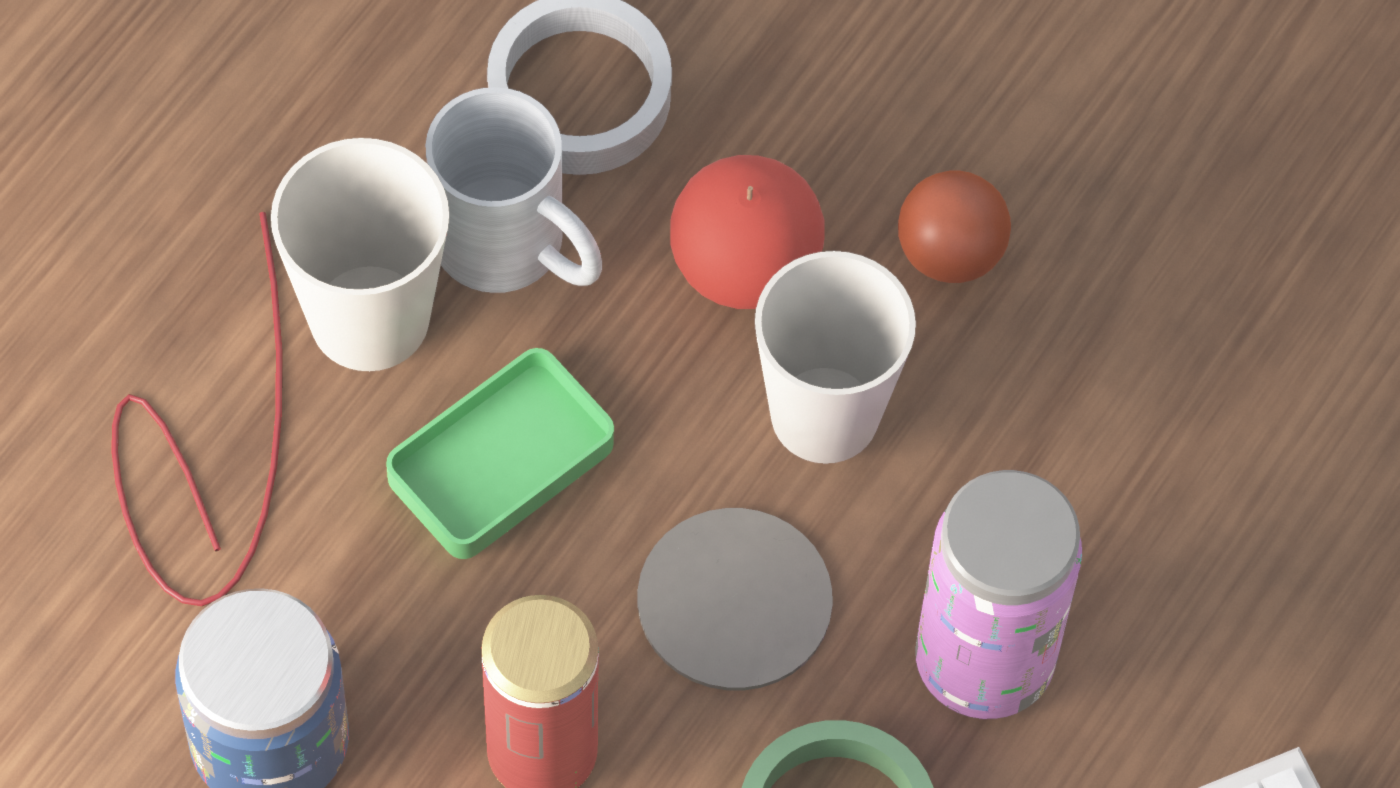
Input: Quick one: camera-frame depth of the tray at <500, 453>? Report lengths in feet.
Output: About 7.3 ft.
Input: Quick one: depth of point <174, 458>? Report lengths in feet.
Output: About 7.3 ft.
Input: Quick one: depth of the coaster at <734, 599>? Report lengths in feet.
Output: About 7.2 ft.
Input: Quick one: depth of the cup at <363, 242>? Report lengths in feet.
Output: About 7.4 ft.
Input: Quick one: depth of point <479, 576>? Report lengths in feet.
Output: About 7.2 ft.
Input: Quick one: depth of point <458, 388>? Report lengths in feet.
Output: About 7.4 ft.
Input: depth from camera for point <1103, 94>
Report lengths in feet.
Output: About 7.6 ft.
